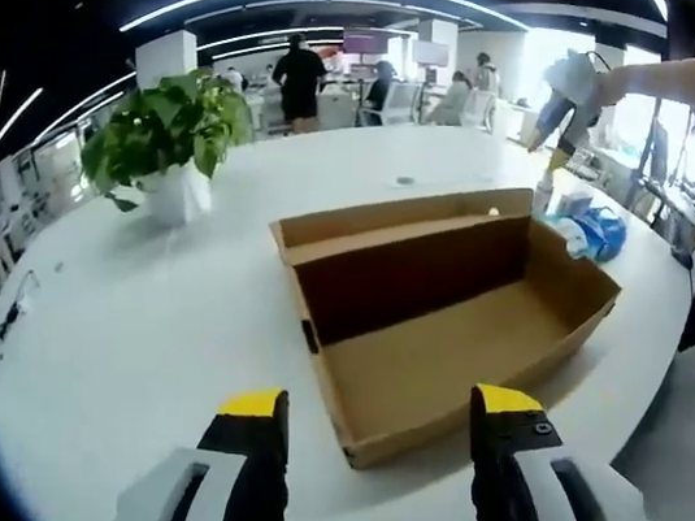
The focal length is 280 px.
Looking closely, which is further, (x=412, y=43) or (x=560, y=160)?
(x=412, y=43)

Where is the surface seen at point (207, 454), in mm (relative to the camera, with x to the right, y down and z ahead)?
(-44, 56, 59)

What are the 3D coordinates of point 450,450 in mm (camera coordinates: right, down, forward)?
(78, 154, 172)

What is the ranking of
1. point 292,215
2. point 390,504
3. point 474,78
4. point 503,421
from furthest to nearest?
point 474,78, point 292,215, point 390,504, point 503,421

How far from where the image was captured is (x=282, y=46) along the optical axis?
459.1cm

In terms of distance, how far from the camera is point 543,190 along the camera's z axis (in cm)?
36.4

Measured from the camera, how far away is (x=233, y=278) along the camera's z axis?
1.151 ft

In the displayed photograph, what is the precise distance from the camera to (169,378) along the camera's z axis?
9.11 inches

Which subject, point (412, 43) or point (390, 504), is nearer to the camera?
point (390, 504)

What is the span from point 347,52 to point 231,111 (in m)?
2.958

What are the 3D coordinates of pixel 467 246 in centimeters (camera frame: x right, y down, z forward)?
(12.7, -1.6, 27.3)

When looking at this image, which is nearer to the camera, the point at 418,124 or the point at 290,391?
the point at 290,391

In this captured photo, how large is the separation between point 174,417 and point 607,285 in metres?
0.457

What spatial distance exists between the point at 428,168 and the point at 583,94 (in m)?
0.446

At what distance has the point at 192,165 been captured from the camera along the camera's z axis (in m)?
0.437

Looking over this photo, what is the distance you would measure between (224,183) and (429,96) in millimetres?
3847

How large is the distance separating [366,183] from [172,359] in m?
0.480

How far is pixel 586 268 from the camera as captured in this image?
0.692ft

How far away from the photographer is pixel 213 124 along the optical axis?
1.461ft

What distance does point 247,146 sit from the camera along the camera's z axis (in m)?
0.925

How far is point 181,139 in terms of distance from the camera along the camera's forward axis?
0.373m

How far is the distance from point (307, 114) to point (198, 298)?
8.801 feet

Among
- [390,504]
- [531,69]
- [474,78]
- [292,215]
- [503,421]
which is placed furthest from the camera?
[531,69]
